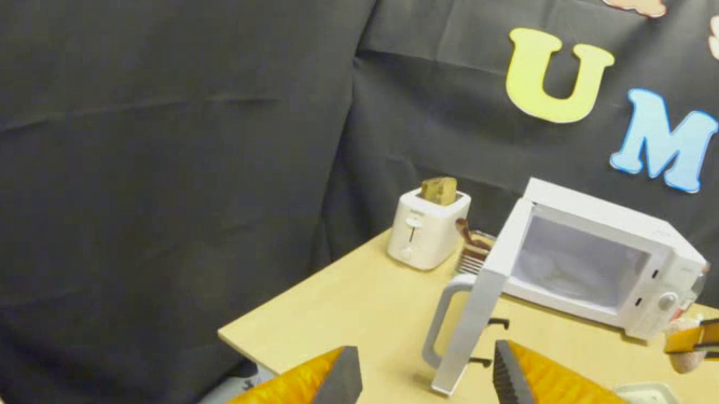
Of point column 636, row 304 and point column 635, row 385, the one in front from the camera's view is point column 635, row 385.
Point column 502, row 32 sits 94.9 centimetres from the camera.
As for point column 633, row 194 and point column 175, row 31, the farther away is point column 633, row 194.
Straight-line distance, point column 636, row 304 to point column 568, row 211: 30.2 centimetres.
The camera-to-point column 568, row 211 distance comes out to 59.6 centimetres.
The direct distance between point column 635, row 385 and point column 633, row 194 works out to 76.9 centimetres.
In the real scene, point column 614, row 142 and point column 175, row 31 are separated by 128.7 centimetres, point to point.
